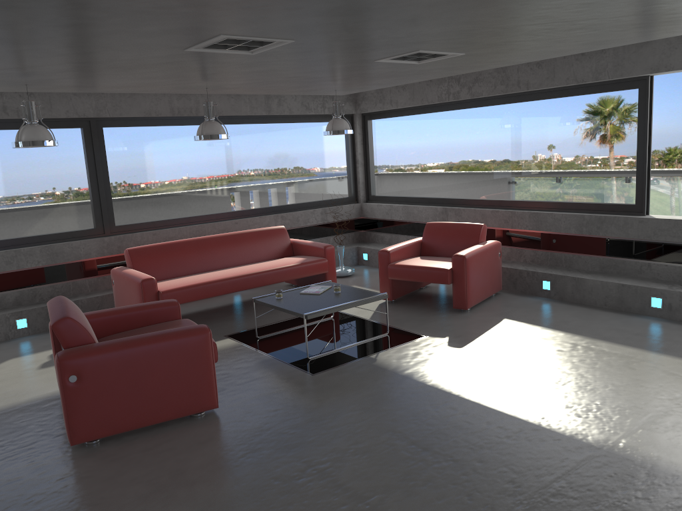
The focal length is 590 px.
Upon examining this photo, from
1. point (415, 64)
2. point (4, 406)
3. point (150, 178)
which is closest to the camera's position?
point (4, 406)

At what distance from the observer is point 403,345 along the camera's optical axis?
18.6 feet

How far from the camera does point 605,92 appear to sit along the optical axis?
6.69 metres

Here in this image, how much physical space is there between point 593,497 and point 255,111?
700 cm

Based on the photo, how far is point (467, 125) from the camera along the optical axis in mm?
8298

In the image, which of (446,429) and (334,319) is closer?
(446,429)

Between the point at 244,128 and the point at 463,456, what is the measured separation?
6388 mm

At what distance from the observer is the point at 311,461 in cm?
364

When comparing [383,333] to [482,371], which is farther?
[383,333]

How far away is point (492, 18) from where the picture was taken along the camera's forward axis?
12.3ft

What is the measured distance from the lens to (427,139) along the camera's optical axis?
892 centimetres

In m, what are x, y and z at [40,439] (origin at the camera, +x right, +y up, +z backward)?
(-2.12, -1.30, -4.16)

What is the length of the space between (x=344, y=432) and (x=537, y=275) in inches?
158

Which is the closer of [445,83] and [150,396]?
[150,396]

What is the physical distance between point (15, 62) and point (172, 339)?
230cm

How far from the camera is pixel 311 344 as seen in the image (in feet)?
19.3

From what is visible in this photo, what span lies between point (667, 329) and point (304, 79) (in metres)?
4.41

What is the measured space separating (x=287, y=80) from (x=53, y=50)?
9.17 feet

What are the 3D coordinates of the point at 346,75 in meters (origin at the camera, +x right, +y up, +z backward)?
(0.06, 1.88, -6.16)

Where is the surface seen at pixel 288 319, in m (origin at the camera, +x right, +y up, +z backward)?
(-0.60, -0.74, -6.78)

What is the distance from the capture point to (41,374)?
5476 millimetres

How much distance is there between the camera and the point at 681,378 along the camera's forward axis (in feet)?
14.8

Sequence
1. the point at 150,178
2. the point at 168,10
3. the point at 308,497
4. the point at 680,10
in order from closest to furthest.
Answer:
1. the point at 168,10
2. the point at 308,497
3. the point at 680,10
4. the point at 150,178
